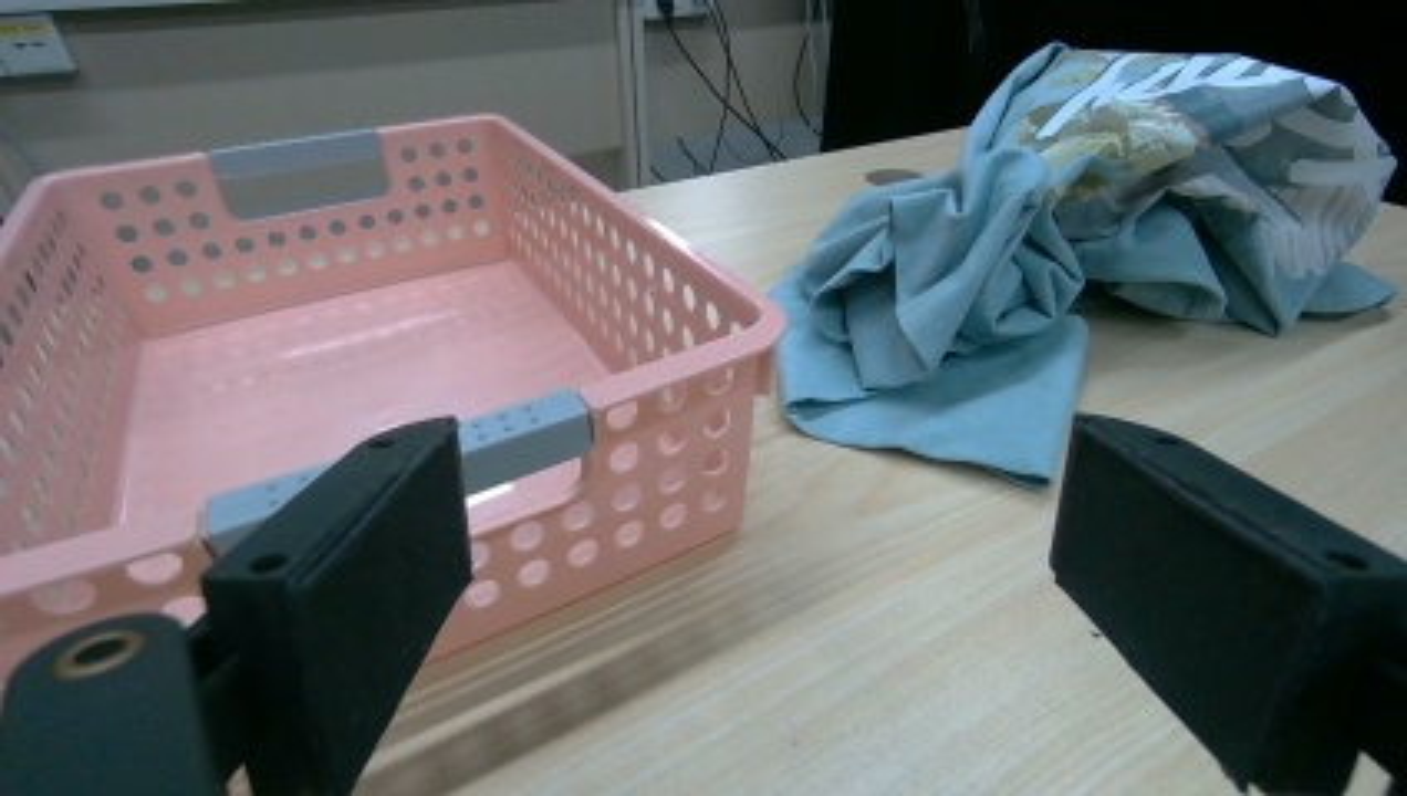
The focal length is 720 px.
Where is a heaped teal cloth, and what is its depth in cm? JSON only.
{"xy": [1166, 180], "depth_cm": 32.1}
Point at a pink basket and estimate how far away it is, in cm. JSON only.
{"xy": [280, 296], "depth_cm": 38.5}
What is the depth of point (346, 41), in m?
1.337
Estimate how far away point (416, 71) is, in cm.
142.2
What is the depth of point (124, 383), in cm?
31.5
